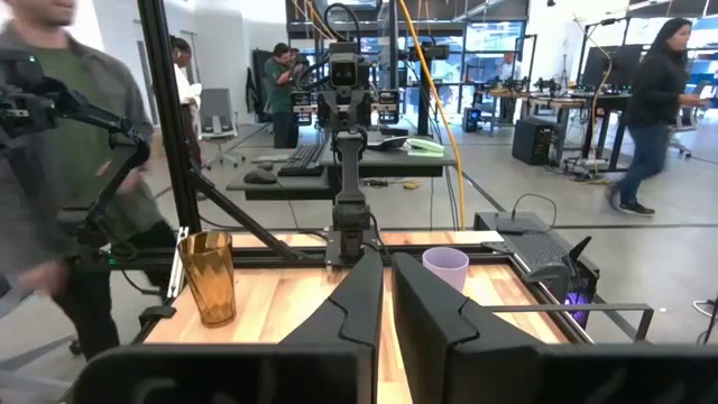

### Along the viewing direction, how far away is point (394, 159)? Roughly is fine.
approx. 1.2 m

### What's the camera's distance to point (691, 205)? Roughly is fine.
approx. 3.5 m

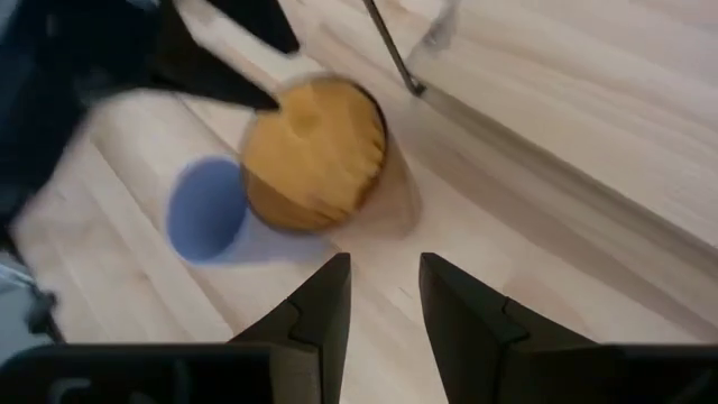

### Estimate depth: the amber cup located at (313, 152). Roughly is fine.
approx. 0.2 m

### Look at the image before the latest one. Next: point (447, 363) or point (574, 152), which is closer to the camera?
point (447, 363)

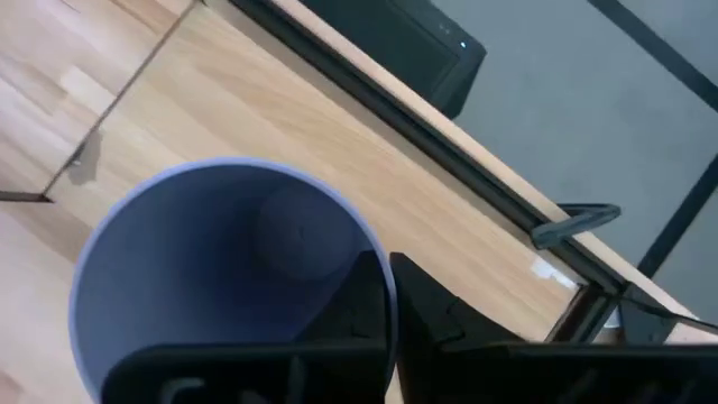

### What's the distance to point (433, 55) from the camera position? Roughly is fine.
approx. 0.7 m

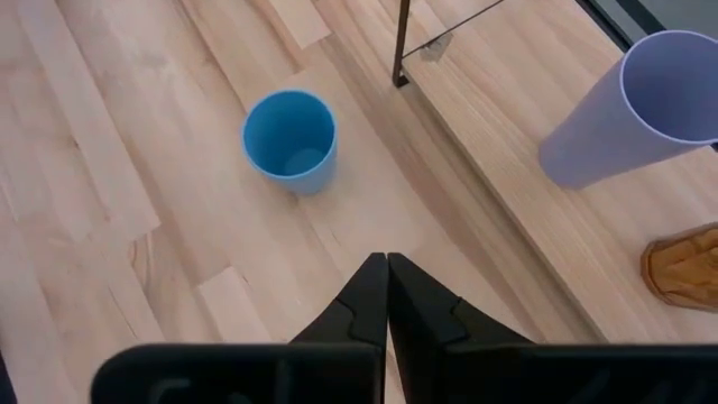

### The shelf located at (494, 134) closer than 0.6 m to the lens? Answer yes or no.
yes

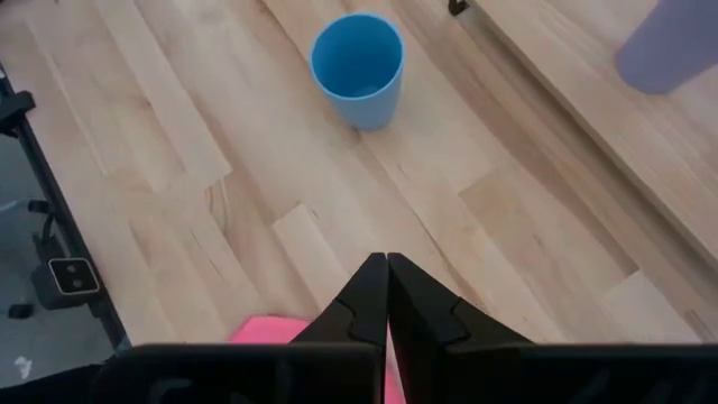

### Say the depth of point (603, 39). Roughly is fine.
approx. 0.3 m

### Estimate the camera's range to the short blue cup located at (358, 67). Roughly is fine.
approx. 0.4 m

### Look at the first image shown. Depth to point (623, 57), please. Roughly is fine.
approx. 4.2 m

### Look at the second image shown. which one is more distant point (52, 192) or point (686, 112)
point (52, 192)

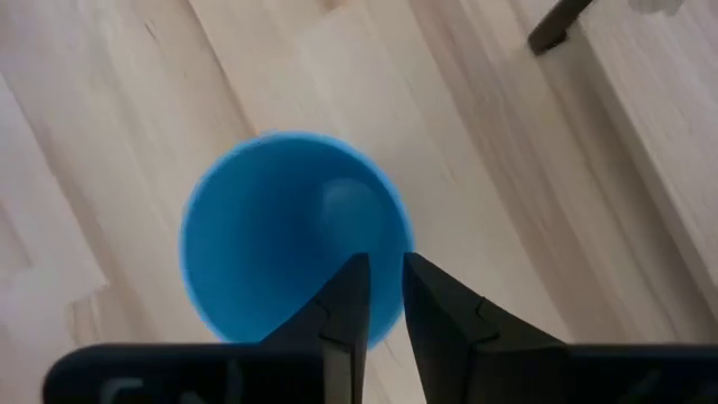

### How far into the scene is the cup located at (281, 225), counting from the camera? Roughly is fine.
approx. 0.2 m

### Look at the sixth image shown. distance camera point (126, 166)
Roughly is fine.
approx. 0.2 m

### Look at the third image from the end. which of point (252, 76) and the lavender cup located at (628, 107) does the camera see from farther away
point (252, 76)

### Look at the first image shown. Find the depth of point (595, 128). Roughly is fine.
approx. 4.5 m

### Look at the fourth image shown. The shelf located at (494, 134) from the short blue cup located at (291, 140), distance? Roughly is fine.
approx. 0.2 m

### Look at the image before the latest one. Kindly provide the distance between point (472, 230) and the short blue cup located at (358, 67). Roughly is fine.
approx. 0.2 m

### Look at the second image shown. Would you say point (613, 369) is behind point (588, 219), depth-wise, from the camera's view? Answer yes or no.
no

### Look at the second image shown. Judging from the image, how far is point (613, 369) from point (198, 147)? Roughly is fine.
approx. 0.5 m

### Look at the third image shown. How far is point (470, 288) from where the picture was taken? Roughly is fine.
approx. 0.3 m

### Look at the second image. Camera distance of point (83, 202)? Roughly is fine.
approx. 0.5 m

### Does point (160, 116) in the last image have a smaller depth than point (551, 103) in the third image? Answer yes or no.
yes

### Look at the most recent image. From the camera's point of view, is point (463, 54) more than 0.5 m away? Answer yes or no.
no

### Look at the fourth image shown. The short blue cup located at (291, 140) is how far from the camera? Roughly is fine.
approx. 0.4 m

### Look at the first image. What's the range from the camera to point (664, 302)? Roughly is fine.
approx. 2.1 m

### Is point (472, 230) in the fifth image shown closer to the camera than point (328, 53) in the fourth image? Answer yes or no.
yes

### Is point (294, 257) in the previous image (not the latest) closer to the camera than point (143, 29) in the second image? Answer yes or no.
no

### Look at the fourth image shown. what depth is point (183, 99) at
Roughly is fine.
approx. 0.4 m

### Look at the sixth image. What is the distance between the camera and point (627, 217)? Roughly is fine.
approx. 0.2 m

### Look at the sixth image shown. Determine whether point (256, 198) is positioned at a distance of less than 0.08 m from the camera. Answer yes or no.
no

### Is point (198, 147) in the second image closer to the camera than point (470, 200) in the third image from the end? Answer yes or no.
no

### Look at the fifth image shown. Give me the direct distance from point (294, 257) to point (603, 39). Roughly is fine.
approx. 0.4 m

